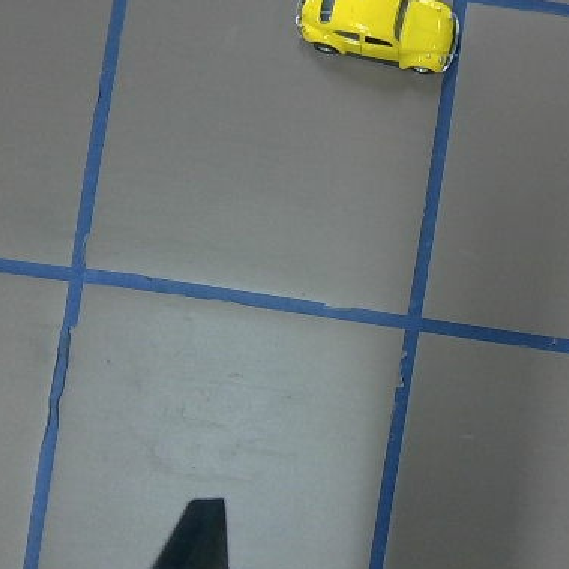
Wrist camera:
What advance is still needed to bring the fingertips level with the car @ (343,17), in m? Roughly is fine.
0.32 meters.
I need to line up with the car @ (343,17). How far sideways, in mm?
39 millimeters to the left.
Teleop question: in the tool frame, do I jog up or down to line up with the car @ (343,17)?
Up.
